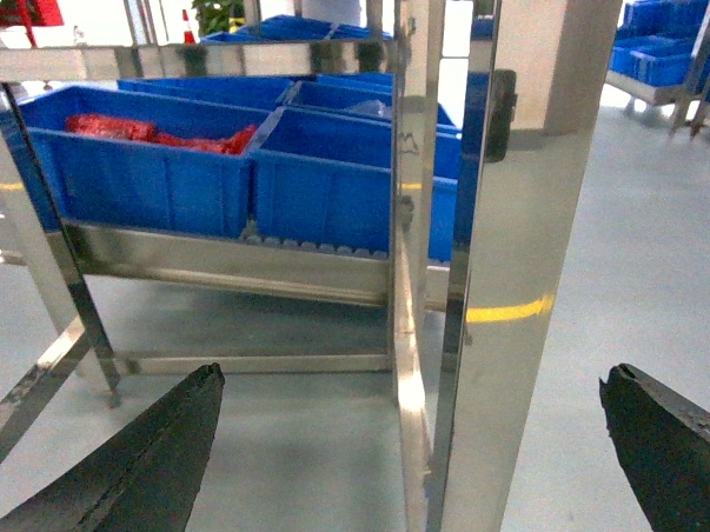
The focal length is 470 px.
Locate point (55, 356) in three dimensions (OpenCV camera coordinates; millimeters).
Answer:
(-483, 146, 776)

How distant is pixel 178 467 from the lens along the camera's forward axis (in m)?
0.086

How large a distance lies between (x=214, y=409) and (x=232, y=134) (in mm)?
1115

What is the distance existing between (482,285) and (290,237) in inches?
29.64

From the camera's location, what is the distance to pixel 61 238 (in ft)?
2.573

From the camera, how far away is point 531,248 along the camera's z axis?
0.613ft

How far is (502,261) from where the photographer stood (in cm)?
19.1

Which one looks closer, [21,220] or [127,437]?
[127,437]

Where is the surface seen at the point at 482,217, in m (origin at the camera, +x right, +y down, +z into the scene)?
(0.049, -0.019, 0.183)

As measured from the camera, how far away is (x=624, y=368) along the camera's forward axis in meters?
0.092

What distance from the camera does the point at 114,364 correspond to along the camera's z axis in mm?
918

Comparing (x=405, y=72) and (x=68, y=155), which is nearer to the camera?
(x=405, y=72)

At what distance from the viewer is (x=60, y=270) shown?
77.9 centimetres

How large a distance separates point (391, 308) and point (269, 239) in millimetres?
272

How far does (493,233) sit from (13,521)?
6.45 inches

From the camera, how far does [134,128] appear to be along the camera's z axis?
3.548 ft

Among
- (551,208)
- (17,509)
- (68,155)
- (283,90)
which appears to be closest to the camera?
(17,509)

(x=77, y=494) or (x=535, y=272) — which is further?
(x=535, y=272)

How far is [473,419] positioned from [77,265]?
795 mm

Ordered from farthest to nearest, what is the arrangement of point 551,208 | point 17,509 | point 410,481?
point 410,481, point 551,208, point 17,509

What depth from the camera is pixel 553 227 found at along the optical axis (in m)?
0.182

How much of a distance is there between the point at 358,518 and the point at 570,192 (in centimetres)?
70.1

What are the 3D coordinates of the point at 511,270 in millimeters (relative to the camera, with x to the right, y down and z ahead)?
(64, 2, 193)
